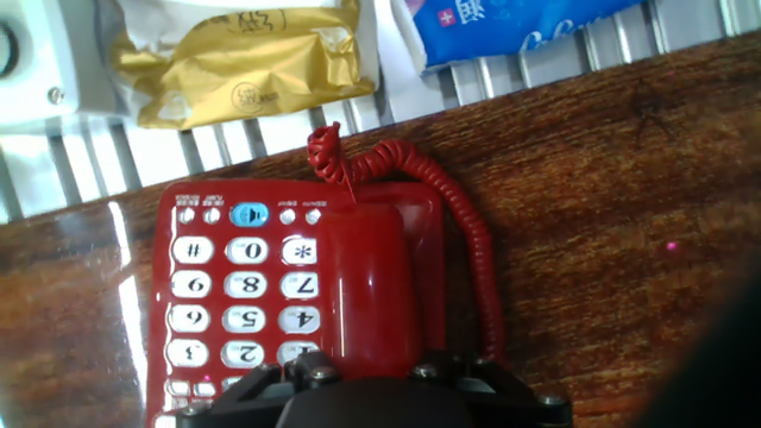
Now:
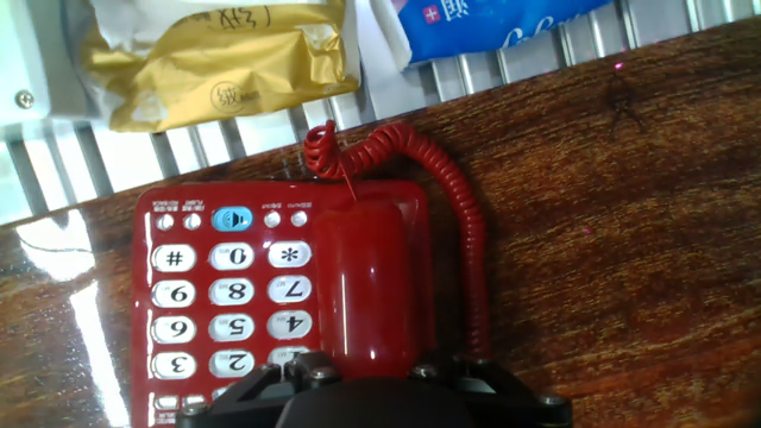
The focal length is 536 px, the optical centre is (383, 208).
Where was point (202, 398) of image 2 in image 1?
[212, 386]
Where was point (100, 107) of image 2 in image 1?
[128, 105]
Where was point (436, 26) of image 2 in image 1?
[451, 29]
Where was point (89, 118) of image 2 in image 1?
[119, 115]
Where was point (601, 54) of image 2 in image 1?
[627, 58]
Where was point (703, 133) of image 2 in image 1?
[736, 143]
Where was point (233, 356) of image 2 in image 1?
[244, 347]
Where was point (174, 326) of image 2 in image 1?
[189, 315]
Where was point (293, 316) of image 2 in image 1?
[303, 312]
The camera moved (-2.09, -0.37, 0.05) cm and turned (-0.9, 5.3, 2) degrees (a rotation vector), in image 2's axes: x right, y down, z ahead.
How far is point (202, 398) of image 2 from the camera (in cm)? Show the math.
Match in image 1: (212, 386)
Lens distortion: small
Without the rotation = (212, 386) rotated by (0.9, -5.3, -2) degrees = (163, 389)
Parallax in x = 163 - 202 = -39 px
Pixels from centre = 163 - 383 = -220 px
Depth = (focal length * move right - pixels from centre * move ahead) / parallax = (536 * (-2.09) - (-220) * 0.05) / (-39) = (-1120.24 - (-11)) / (-39) = -1109.24 / (-39) = 28.4 cm
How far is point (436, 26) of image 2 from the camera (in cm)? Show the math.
Match in image 1: (451, 29)
Lens distortion: small
Without the rotation = (451, 29) rotated by (0.9, -5.3, -2) degrees = (395, 19)
Parallax in x = 395 - 436 = -41 px
Pixels from centre = 395 - 383 = 12 px
Depth = (focal length * move right - pixels from centre * move ahead) / parallax = (536 * (-2.09) - 12 * 0.05) / (-41) = (-1120.24 - 0.6) / (-41) = -1120.84 / (-41) = 27.3 cm
